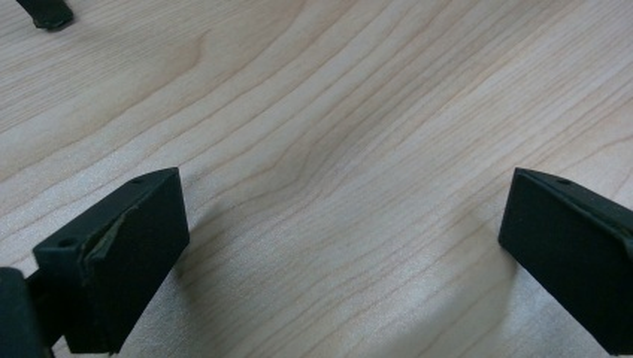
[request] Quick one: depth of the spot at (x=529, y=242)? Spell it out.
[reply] Six centimetres.
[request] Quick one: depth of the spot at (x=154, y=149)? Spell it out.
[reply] Eight centimetres.
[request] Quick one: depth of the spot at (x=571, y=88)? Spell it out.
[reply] Nine centimetres.
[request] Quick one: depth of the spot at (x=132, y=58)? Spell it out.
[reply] Ten centimetres.
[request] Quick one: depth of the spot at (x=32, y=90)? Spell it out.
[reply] Nine centimetres.
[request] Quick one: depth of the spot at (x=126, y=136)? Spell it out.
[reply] Eight centimetres.
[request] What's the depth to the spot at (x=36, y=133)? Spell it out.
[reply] Eight centimetres.
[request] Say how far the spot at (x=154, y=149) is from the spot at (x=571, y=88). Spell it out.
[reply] Twelve centimetres.
